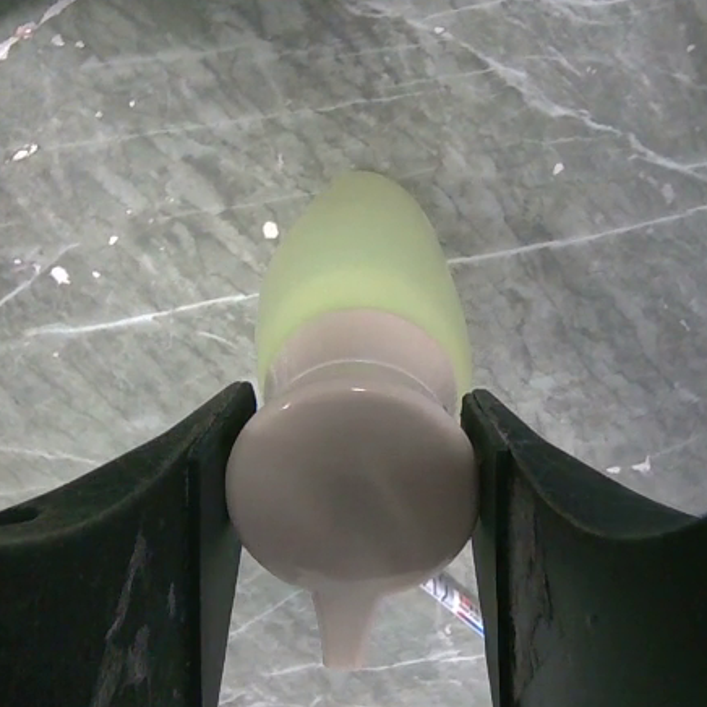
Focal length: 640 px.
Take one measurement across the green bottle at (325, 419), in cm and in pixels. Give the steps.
Actual size ≈ 3.7 cm
Edges: (252, 419), (456, 419)
Size in the image = 456 - 252 = 204 px
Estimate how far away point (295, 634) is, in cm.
34.9
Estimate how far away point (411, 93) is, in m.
0.270
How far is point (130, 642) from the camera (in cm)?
7.0
